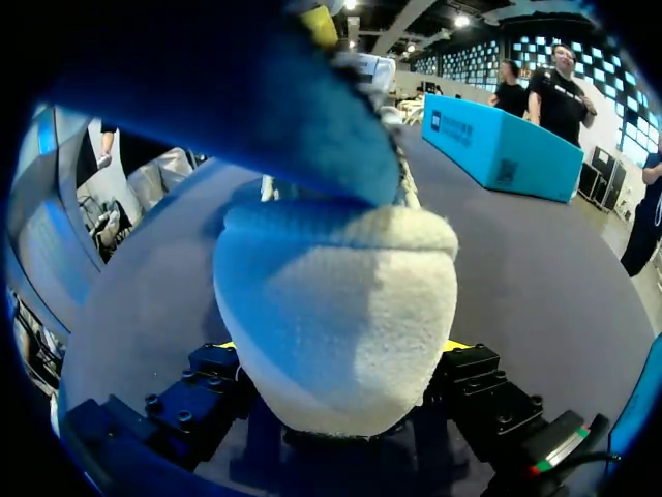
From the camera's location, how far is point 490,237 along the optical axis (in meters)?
0.21

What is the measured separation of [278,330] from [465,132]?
0.45 metres

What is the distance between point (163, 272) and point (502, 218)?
42.8cm

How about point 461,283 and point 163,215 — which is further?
point 163,215

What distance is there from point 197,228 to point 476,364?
31.5cm

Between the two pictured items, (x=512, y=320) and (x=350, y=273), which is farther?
(x=512, y=320)

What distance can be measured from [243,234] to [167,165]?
1.38 m

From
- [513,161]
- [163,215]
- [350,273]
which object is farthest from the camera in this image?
[163,215]

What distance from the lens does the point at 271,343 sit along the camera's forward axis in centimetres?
5.2

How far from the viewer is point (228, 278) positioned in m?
0.05

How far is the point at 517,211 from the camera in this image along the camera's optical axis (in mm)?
255

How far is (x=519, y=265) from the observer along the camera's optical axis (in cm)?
17.6

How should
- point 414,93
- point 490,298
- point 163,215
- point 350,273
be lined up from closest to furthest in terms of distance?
point 350,273 < point 490,298 < point 163,215 < point 414,93

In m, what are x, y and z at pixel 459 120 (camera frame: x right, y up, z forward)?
(0.232, 0.271, 0.336)

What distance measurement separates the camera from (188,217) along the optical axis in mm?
265

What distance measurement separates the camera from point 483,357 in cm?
6.4

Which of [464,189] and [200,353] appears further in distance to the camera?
[464,189]

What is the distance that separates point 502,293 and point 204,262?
0.29 m

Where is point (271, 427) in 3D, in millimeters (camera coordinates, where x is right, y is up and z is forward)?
(-29, -67, 61)

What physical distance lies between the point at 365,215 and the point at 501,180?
372 millimetres

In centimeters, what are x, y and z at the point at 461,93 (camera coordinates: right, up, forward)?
(326.4, 449.7, 419.4)

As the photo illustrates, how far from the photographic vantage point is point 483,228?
0.22 metres

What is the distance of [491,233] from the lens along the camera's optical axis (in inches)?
8.51
